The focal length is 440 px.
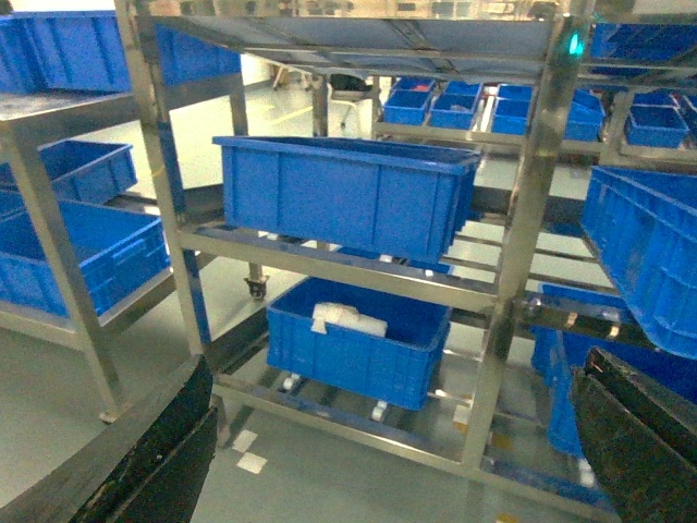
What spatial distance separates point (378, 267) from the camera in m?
0.767

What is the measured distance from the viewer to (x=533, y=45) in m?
0.674

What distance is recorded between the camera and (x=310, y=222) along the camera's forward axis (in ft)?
2.639

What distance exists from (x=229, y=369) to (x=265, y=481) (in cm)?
30.6

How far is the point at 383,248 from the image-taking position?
77.4 cm

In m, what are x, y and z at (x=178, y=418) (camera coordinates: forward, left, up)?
(0.082, 0.034, -0.028)

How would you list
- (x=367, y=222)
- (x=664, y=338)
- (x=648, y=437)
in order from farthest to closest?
(x=367, y=222) → (x=664, y=338) → (x=648, y=437)

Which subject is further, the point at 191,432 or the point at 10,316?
the point at 10,316

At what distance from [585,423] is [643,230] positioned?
2.179 feet

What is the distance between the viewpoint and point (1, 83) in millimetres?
1131

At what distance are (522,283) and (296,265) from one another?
383mm

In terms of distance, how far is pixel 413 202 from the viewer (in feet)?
2.389

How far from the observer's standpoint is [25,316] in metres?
1.123

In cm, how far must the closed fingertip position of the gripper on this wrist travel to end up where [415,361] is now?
88.5

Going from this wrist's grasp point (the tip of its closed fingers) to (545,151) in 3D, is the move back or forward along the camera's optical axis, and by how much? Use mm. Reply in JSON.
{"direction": "forward", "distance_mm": 466}

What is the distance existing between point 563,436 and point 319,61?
101.2cm

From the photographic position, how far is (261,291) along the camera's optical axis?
186.0 cm

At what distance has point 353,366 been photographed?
1029 millimetres

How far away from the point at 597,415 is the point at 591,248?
104.4 cm

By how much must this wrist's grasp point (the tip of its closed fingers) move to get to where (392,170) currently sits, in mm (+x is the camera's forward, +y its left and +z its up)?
(619, -45, 189)

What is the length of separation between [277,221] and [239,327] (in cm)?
48.8

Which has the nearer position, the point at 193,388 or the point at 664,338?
the point at 193,388

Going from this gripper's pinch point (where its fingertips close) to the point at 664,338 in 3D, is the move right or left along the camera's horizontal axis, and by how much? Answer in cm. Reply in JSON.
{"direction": "right", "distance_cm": 34.7}

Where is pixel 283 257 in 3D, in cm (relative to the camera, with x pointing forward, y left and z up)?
(80.2, 13.7, 2.7)

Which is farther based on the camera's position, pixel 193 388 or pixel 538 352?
pixel 538 352

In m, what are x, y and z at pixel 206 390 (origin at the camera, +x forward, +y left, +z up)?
(0.094, 0.033, -0.025)

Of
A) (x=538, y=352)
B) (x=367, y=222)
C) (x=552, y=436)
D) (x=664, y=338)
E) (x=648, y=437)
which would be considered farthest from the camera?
(x=538, y=352)
